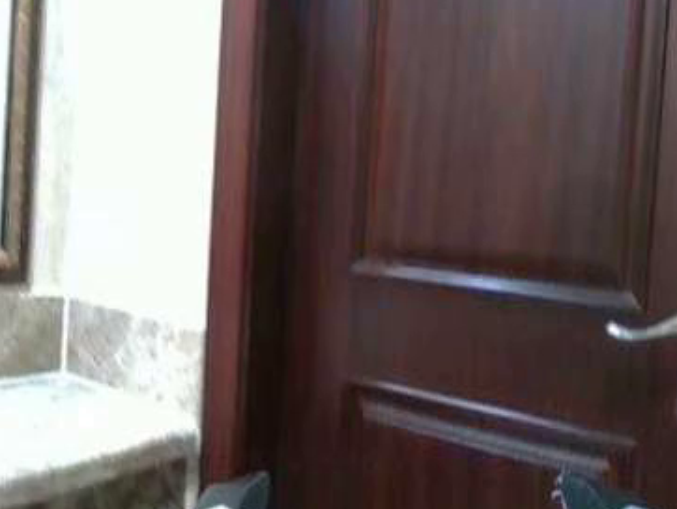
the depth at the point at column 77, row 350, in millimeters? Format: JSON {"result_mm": 1151}
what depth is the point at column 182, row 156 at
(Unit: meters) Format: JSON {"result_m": 1.050}
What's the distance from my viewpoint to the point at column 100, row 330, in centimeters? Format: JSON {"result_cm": 112.0}
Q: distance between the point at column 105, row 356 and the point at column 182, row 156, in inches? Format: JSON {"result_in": 12.0}
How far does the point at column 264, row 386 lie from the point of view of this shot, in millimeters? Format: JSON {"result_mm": 1000}
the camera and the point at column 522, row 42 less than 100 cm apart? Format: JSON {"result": true}
